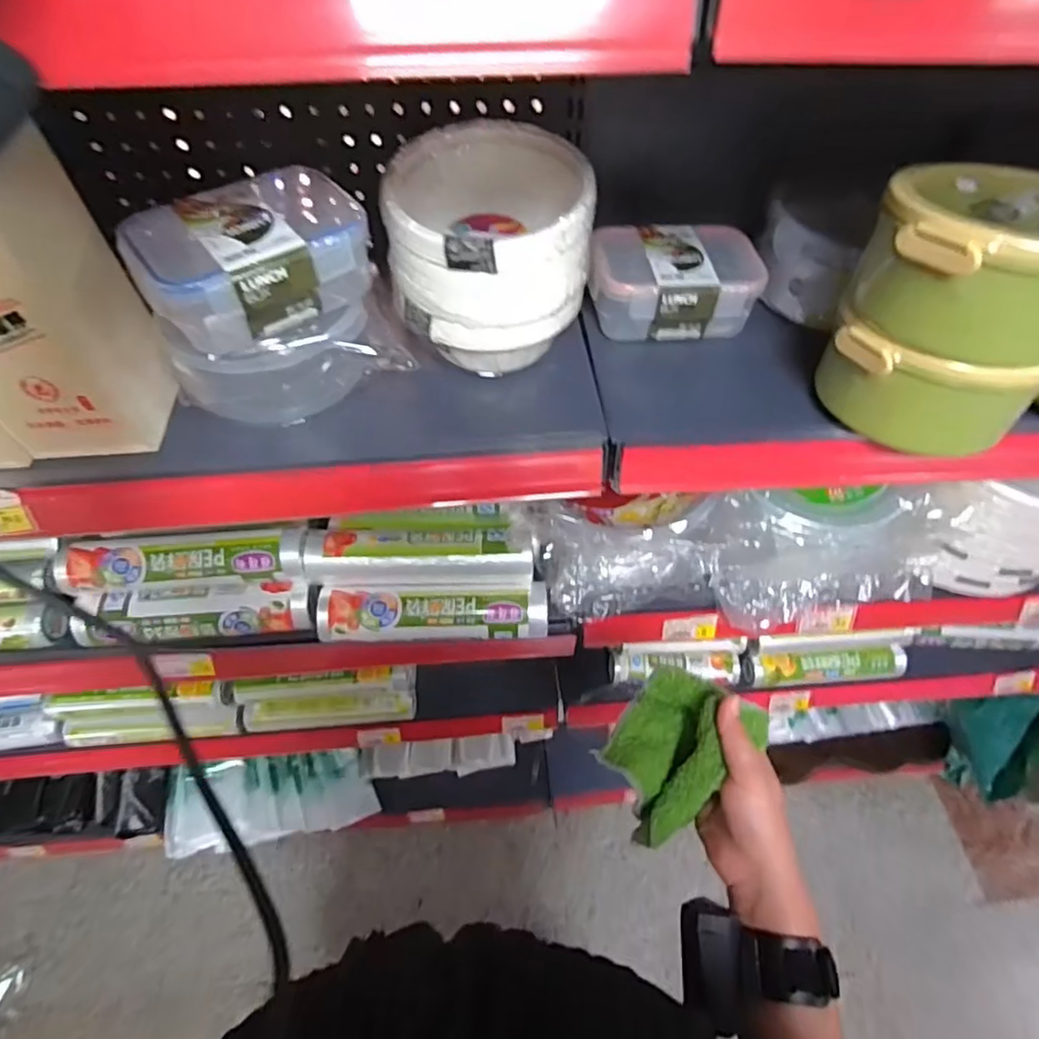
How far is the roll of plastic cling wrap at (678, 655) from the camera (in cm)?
94.4
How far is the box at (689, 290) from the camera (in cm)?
56.7
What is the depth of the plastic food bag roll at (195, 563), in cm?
65.2
